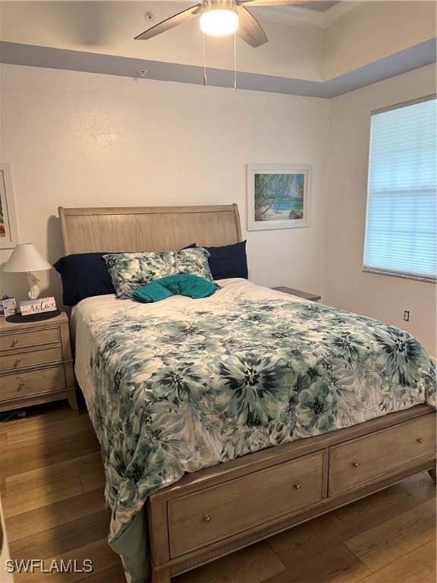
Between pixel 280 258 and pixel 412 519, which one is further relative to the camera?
pixel 280 258

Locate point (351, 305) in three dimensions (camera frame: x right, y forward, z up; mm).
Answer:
(1423, 4293, -150)

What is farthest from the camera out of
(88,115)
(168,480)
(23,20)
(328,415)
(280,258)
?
(280,258)

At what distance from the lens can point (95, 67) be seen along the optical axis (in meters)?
3.06

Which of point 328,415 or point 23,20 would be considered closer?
point 328,415

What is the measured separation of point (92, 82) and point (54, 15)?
57 centimetres

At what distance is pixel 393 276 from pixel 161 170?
7.69 ft

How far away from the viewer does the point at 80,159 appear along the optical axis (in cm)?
325

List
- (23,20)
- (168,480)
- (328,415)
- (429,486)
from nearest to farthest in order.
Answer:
(168,480) < (328,415) < (429,486) < (23,20)

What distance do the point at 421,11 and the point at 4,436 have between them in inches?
155

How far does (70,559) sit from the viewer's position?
1674 millimetres

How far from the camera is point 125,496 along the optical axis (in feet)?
4.59

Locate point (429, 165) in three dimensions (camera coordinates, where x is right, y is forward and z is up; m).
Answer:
(1.75, 3.33, 1.04)

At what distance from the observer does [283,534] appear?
5.89 feet

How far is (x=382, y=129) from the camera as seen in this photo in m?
3.71

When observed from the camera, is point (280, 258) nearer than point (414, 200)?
No

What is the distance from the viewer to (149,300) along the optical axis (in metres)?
2.74

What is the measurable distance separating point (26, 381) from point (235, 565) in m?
1.85

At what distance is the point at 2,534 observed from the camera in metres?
1.12

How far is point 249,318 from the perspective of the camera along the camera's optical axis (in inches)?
90.8

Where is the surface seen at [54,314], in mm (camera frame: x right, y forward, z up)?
(-1180, 2885, -166)

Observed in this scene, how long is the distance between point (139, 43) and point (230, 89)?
1064mm

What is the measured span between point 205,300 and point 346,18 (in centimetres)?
265
